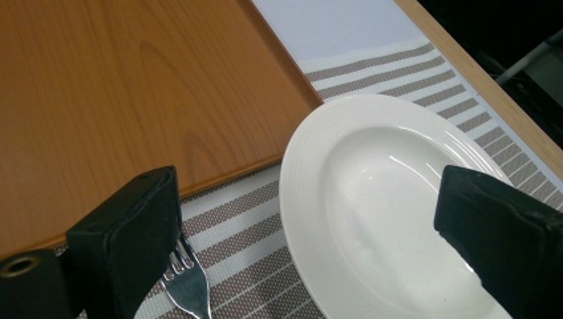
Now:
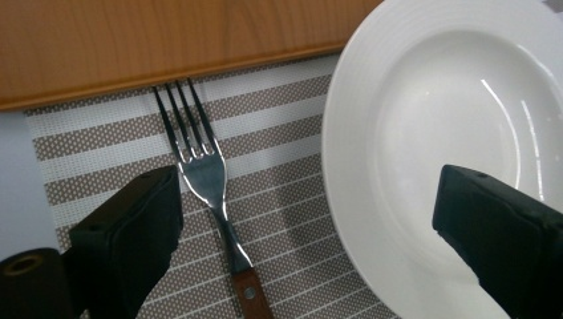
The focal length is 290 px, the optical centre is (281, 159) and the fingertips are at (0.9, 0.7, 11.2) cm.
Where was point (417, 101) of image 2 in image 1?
[353, 184]
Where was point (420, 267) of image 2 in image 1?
out of view
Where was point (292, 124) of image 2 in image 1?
[258, 225]
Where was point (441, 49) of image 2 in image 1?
[357, 144]
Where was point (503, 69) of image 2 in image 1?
[404, 146]
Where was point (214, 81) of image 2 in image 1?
[185, 204]
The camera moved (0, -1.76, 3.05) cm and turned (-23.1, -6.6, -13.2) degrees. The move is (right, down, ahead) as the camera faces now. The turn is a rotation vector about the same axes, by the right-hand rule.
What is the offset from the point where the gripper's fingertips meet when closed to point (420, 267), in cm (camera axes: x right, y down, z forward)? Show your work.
In image 1: out of view, so can't triangulate
Estimated depth ≈ 16.3 cm
Right of the camera ≈ 7.9 cm
Down from the camera ≈ 6.2 cm
Offset = (right, down, depth) - fingertips = (7.9, 6.2, 16.3) - (0.9, 0.7, 11.2) = (7.0, 5.5, 5.1) cm
Is that point where the fingertips would close? no
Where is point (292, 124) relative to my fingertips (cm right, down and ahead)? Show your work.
In image 1: (258, 225)
Lens distortion: small
With the camera's turn undone = (258, 225) rotated by (23.1, 6.6, 13.2) degrees = (291, 104)
Shift in y = 104 - 124 = -20 px
Pixels from centre = 104 - 159 = -55 px
Depth = (focal length × move down - pixels from centre × move ahead) / shift = (290 × (-1.76) - (-55) × 3.05) / (-20) = (-510.4 - (-167.75)) / (-20) = -342.65 / (-20) = 17.1 cm
Right of the camera = (x - centre x) × depth / focal length = (292 - 281) × 17.1 / 290 = 0.6 cm
Down from the camera = (y - centre y) × depth / focal length = (124 - 159) × 17.1 / 290 = -2.1 cm
Offset = (right, down, depth) - fingertips = (0.6, -2.1, 17.1) - (0.9, 0.7, 11.2) = (-0.3, -2.8, 5.9) cm
Is that point where the fingertips would close? no
